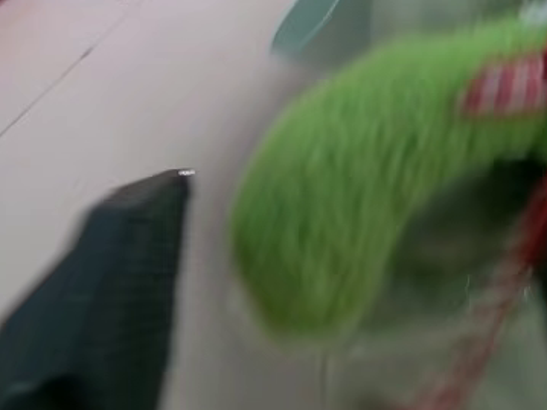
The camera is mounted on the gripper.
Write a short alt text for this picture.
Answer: Blurry close-up of a fuzzy green object with red and white details over a pale surface.
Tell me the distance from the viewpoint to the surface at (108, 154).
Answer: Roughly 26.7 cm.
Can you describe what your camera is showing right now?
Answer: The view is blurry, with a fuzzy bright green object filling much of the right side and a dark, pointed shape at the lower left. A red and white checkered patch and a blurred red and white strand show near the right edge. Behind them is a pale surface with a thin dark line, and part of a teal object is at the top.
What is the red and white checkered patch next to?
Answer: It is right next to the fuzzy green object, at its upper right.
